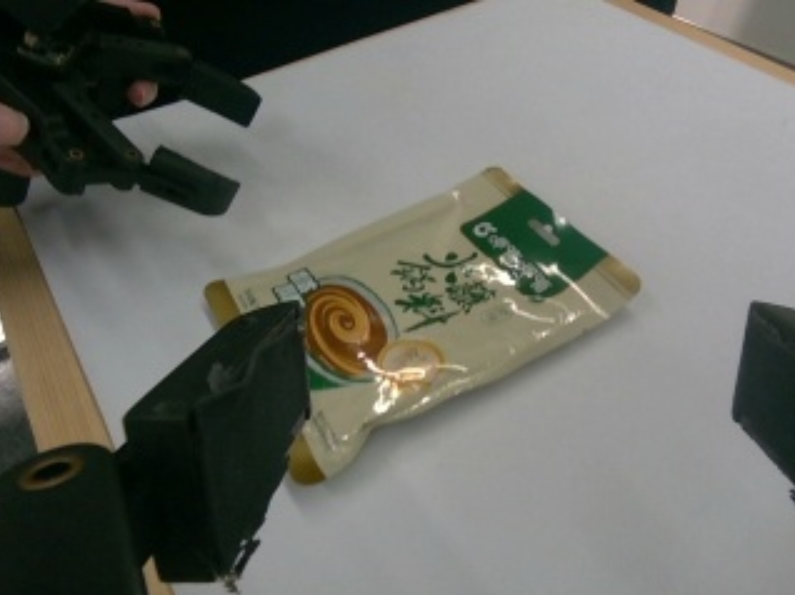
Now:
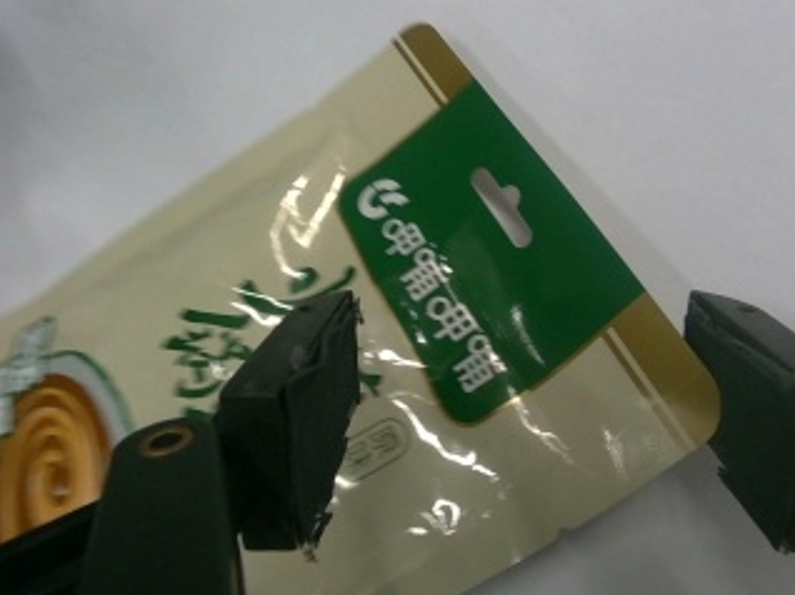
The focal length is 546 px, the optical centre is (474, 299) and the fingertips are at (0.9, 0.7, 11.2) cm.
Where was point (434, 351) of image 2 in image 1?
[520, 280]
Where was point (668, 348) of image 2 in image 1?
[622, 271]
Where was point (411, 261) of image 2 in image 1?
[504, 250]
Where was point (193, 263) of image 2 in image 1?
[392, 247]
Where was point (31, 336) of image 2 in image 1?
[300, 273]
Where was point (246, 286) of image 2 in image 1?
[424, 256]
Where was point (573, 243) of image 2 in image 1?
[577, 242]
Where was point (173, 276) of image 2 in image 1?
[383, 251]
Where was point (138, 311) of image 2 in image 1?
[367, 262]
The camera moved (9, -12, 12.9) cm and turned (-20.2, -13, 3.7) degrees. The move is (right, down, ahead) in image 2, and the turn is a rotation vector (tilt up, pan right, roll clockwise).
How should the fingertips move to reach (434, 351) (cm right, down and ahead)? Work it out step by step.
In image 1: (520, 280)
Lens distortion: small
Corrected for the turn = (520, 280) rotated by (20.2, 13, -3.7) degrees = (652, 61)
Shift in y = 61 − 351 = -290 px
Pixels from centre = 61 − 299 = -238 px
Depth = (focal length × move down − pixels from centre × move ahead) ÷ shift = (546 × (-12) − (-238) × 12.9) ÷ (-290) = (-6552 − (-3070.2)) ÷ (-290) = -3481.8 ÷ (-290) = 12.0 cm
Right of the camera = (x − centre x) × depth ÷ focal length = (434 − 474) × 12.0 ÷ 546 = -0.9 cm
Down from the camera = (y − centre y) × depth ÷ focal length = (351 − 299) × 12.0 ÷ 546 = 1.1 cm
From the fingertips = (right, down, depth) − fingertips = (-0.9, 1.1, 12.0) − (0.9, 0.7, 11.2) = (-1.8, 0.4, 0.8) cm
Is that point where the fingertips would close? maybe
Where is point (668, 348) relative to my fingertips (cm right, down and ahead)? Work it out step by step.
In image 1: (622, 271)
Lens distortion: small
Corrected for the turn = (622, 271) rotated by (20.2, 13, -3.7) degrees = (780, 35)
Shift in y = 35 − 348 = -313 px
Pixels from centre = 35 − 299 = -264 px
Depth = (focal length × move down − pixels from centre × move ahead) ÷ shift = (546 × (-12) − (-264) × 12.9) ÷ (-313) = (-6552 − (-3405.6)) ÷ (-313) = -3146.4 ÷ (-313) = 10.1 cm
Right of the camera = (x − centre x) × depth ÷ focal length = (668 − 474) × 10.1 ÷ 546 = 3.6 cm
Down from the camera = (y − centre y) × depth ÷ focal length = (348 − 299) × 10.1 ÷ 546 = 0.9 cm
From the fingertips = (right, down, depth) − fingertips = (3.6, 0.9, 10.1) − (0.9, 0.7, 11.2) = (2.7, 0.2, -1.1) cm
Is that point where the fingertips would close? maybe
